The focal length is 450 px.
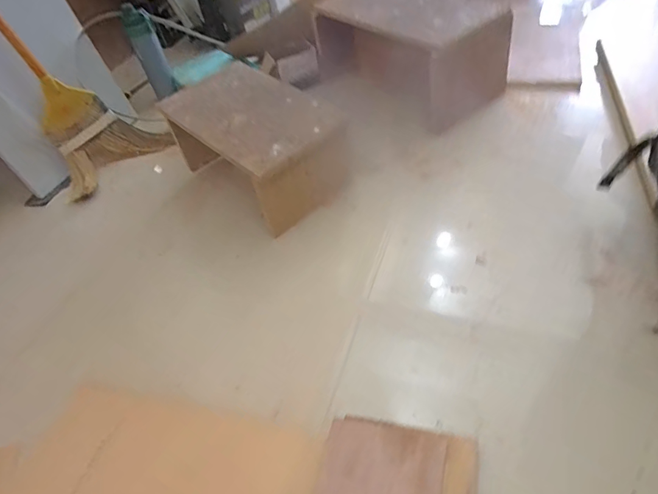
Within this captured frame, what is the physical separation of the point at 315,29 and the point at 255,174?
636 mm

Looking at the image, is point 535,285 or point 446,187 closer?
point 535,285

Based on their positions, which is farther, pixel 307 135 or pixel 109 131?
pixel 109 131

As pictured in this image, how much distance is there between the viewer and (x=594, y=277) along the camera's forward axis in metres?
0.742

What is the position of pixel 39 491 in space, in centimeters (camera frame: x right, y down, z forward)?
(-42.1, 35.5, 65.1)

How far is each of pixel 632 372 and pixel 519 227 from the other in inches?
11.87

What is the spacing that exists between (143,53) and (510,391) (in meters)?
1.246

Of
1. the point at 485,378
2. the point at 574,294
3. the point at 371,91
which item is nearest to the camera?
the point at 485,378

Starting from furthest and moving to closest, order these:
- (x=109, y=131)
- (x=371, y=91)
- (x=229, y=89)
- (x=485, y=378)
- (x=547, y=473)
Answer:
(x=109, y=131) → (x=371, y=91) → (x=229, y=89) → (x=485, y=378) → (x=547, y=473)

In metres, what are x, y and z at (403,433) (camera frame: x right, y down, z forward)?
(0.098, 0.243, 0.585)

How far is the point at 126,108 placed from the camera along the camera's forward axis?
1345 millimetres

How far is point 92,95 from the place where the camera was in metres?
1.135

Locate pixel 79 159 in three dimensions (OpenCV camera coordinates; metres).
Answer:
(-0.647, -0.227, 1.160)

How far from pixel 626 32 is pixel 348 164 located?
0.840 m

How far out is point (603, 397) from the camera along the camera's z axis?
0.614m

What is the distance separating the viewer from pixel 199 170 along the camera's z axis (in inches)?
42.30

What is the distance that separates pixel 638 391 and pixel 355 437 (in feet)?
1.278

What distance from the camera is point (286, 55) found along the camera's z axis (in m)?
1.228

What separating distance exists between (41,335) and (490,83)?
1098 mm

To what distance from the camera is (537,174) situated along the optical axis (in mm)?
900

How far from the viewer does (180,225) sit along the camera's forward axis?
1069 mm

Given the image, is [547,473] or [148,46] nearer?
[547,473]

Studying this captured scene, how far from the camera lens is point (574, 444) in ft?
1.902
